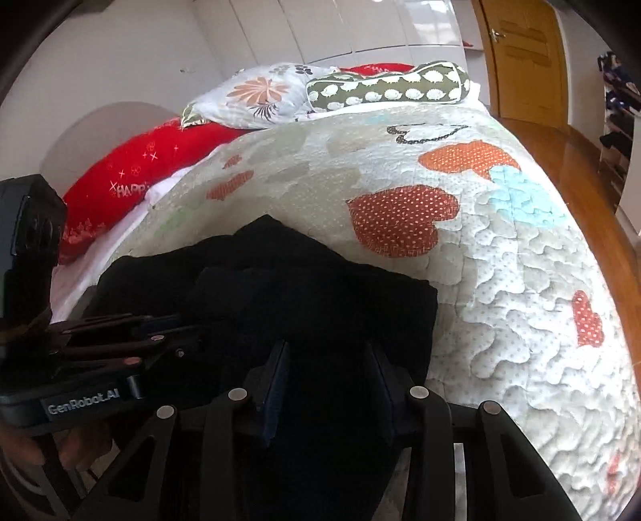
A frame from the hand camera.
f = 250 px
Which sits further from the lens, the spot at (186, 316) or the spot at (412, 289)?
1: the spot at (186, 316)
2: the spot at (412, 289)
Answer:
1
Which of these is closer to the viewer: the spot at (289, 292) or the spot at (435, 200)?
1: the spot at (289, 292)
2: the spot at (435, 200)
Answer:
1
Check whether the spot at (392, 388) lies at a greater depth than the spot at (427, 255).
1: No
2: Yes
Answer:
1
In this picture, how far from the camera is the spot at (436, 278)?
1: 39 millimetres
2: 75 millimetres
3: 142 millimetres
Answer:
3
